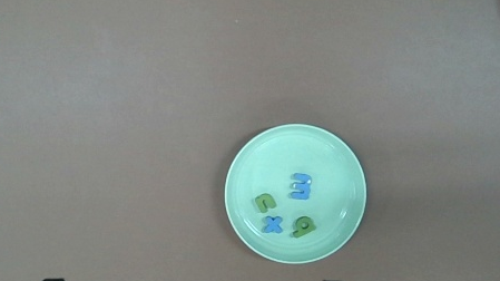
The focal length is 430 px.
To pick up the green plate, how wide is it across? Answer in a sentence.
The width across the green plate works out to 0.199m.
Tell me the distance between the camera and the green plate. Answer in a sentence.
The depth of the green plate is 0.631m.
